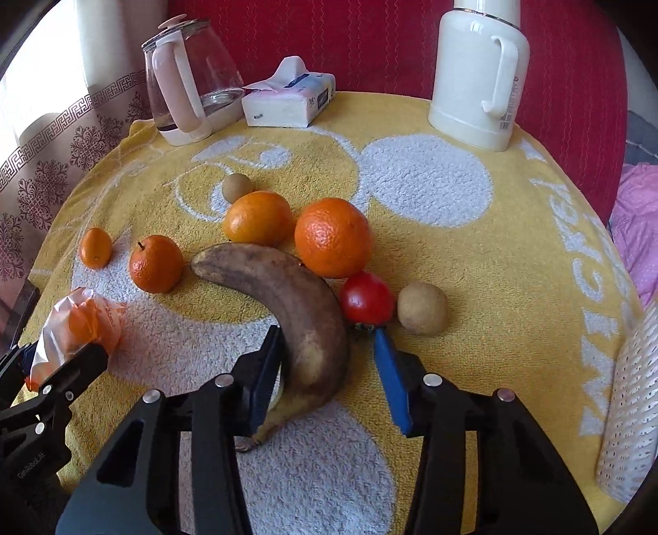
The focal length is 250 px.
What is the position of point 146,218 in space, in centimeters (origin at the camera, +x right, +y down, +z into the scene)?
(-17.8, -5.1, 20.1)

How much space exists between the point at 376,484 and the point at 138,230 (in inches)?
10.61

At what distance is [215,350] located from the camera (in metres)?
0.127

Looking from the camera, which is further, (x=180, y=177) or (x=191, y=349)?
(x=180, y=177)

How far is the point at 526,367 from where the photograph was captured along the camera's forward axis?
105mm

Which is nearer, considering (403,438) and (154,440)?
(154,440)

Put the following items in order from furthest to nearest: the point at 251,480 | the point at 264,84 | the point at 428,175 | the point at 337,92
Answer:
the point at 337,92, the point at 264,84, the point at 428,175, the point at 251,480

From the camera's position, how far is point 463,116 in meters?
0.236

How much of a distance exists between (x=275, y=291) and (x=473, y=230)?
149 mm

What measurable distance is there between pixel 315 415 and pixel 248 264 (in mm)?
84

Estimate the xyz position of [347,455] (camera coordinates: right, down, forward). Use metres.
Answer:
(0.010, 0.085, 0.093)

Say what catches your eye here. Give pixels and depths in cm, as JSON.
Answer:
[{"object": "yellow towel", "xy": [514, 288], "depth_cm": 13.6}, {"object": "overripe banana", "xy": [288, 296], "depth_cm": 11.7}]

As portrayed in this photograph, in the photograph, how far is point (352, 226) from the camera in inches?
4.26

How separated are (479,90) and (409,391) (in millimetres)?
313

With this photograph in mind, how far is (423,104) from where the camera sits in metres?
0.320

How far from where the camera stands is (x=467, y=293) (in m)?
0.138

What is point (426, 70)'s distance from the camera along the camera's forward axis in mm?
487

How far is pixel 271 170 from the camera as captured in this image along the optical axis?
0.697 feet
